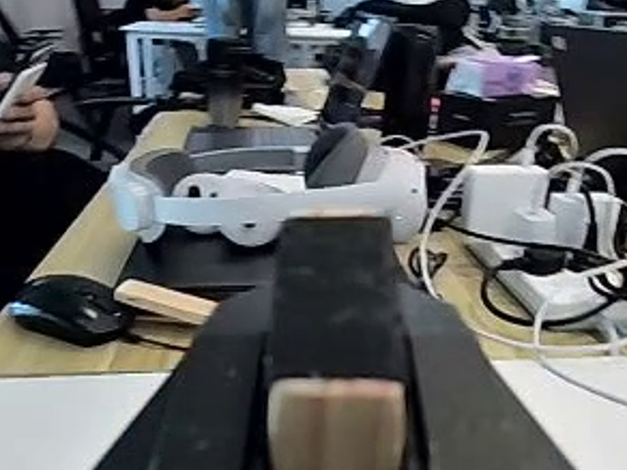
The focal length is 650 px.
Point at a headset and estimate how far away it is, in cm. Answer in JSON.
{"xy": [162, 189], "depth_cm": 57.9}
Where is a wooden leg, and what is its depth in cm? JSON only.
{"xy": [333, 428], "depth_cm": 6.3}
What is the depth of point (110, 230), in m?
0.726
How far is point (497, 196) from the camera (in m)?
0.632
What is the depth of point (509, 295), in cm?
60.3
